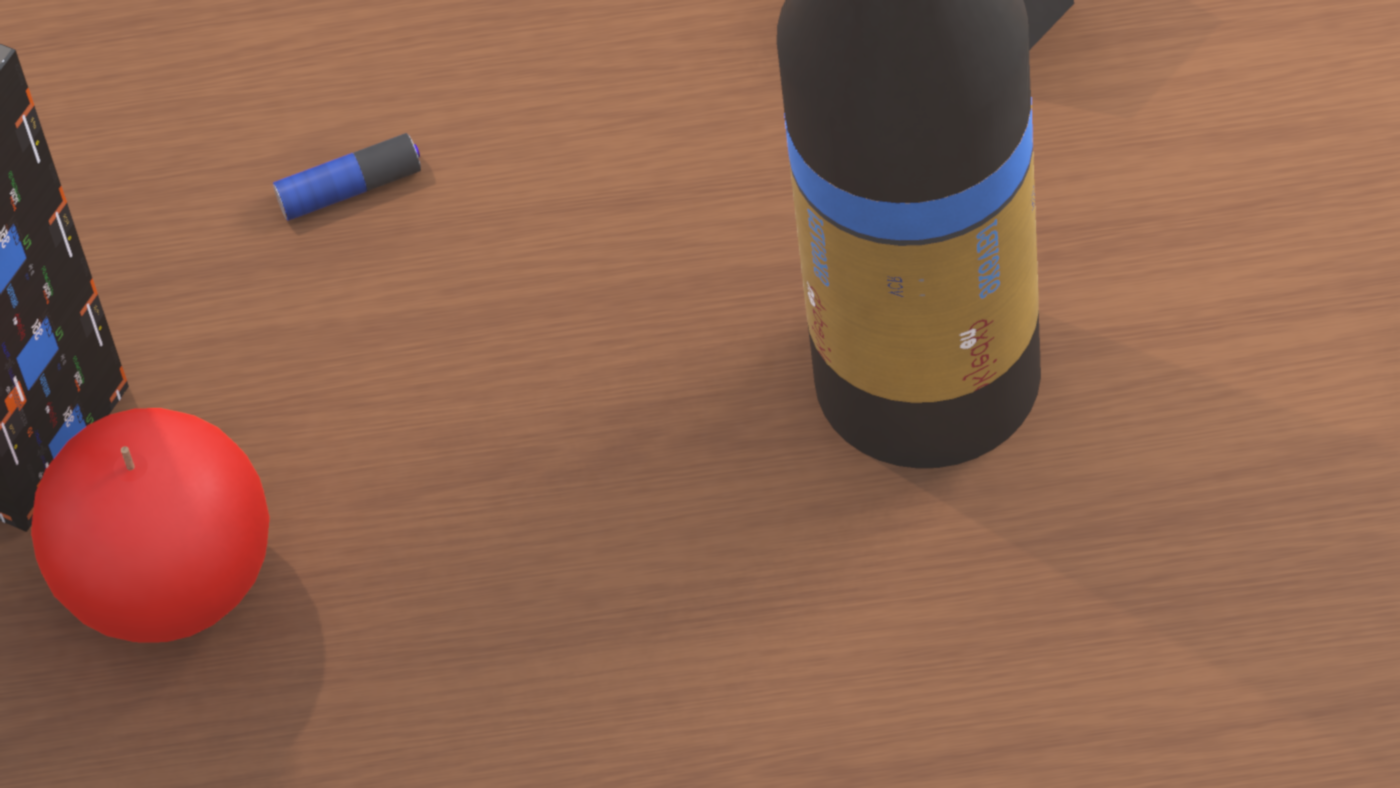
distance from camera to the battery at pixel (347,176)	1.59 m.
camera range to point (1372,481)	1.50 m.
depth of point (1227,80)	1.60 m.
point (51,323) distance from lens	1.49 m.
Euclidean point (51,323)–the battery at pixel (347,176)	0.14 m.
